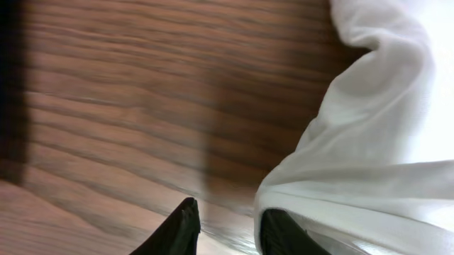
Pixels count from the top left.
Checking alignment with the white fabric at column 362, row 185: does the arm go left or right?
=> Right.
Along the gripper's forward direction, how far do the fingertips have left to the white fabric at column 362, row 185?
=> Approximately 15 millimeters.
